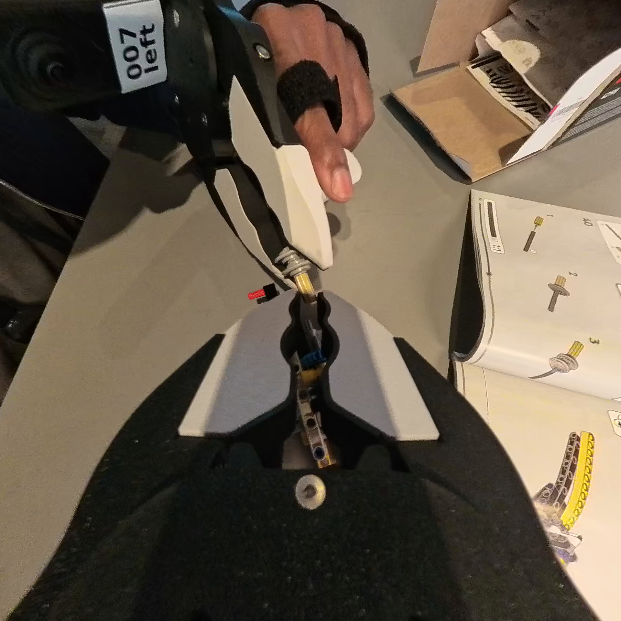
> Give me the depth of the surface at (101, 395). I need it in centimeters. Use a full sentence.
The camera sees the surface at (101, 395) at a depth of 19.4 cm.
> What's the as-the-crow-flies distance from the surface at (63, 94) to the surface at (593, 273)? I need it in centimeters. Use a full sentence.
The estimated distance from the surface at (593, 273) to the surface at (63, 94) is 33.5 cm.
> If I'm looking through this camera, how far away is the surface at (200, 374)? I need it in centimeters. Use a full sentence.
The image puts the surface at (200, 374) at a depth of 7.9 cm.
